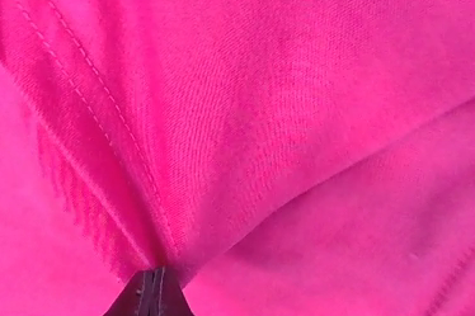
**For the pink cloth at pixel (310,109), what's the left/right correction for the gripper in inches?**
It comes to 2 in to the right.

